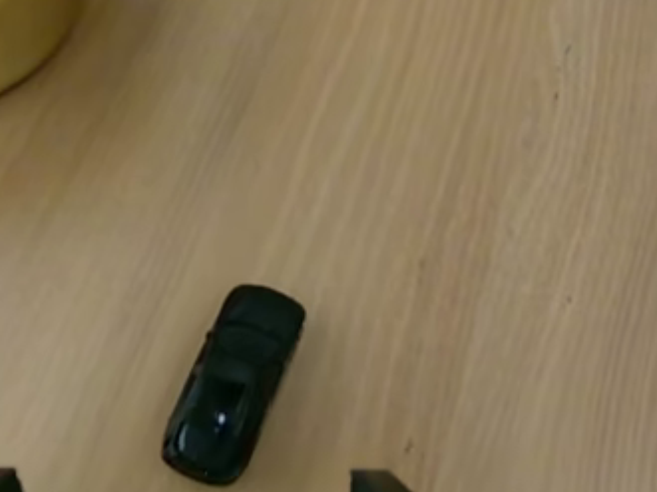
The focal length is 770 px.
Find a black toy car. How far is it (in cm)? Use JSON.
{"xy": [235, 383], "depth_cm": 24.0}
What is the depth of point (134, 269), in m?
0.277
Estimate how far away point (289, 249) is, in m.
0.279
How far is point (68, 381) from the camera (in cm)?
26.1
